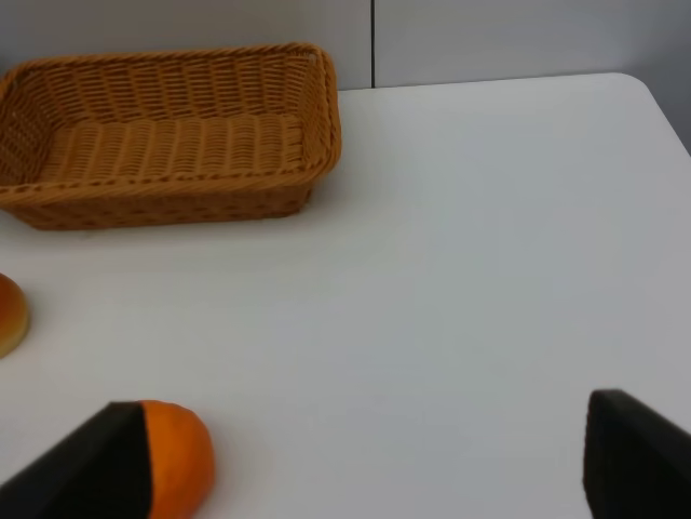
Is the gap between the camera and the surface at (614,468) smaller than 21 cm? yep
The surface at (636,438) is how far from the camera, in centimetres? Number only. 9.8
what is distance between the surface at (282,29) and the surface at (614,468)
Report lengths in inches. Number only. 22.9
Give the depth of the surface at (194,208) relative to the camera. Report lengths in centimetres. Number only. 52.3
